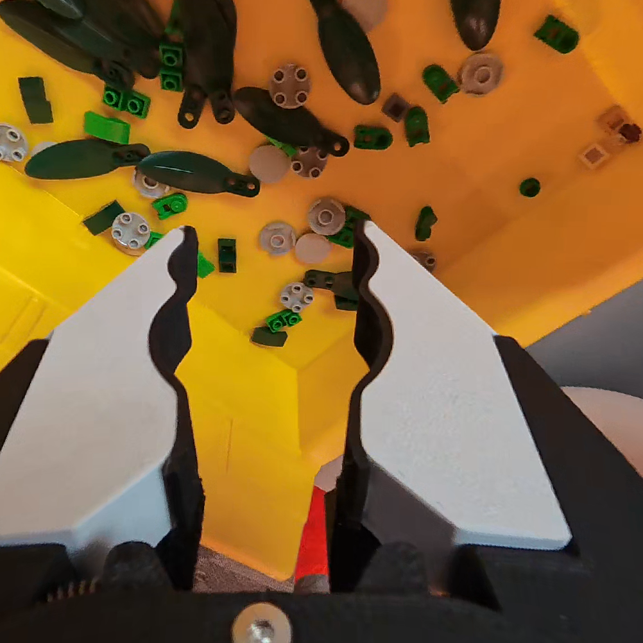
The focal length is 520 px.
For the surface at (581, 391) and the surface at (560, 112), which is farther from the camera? The surface at (581, 391).
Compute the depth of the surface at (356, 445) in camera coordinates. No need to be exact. 8 cm.
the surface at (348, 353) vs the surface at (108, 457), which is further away The surface at (348, 353).
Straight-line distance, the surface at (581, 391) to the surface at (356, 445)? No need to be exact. 24 cm.
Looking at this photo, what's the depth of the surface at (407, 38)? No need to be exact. 18 cm.
